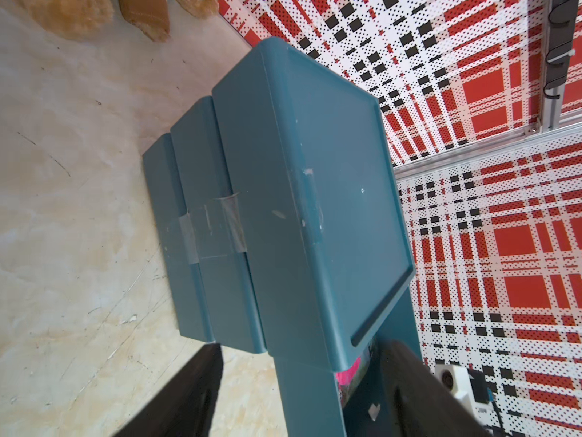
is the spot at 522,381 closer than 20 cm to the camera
no
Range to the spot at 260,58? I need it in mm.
approx. 158 mm
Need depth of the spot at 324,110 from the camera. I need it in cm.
approx. 19.1 cm
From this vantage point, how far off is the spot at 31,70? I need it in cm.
approx. 23.8 cm
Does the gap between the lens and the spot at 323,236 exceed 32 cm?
no
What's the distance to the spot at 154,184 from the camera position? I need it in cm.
approx. 27.9 cm
